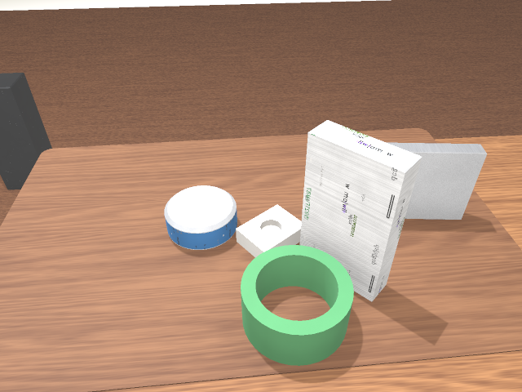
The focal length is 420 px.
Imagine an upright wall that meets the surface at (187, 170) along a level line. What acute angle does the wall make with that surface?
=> 90°.
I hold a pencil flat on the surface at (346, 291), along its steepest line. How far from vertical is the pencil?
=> 90°.
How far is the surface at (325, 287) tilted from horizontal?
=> 90°.
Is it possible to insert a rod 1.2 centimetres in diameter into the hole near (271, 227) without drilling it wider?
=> Yes.
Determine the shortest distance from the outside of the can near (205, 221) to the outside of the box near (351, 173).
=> 8.3 centimetres.
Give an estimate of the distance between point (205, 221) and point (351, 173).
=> 18.6 centimetres.
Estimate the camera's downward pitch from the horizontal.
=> 39°.
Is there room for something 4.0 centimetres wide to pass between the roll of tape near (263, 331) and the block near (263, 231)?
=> No.
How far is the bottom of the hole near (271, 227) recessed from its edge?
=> 0.9 centimetres.
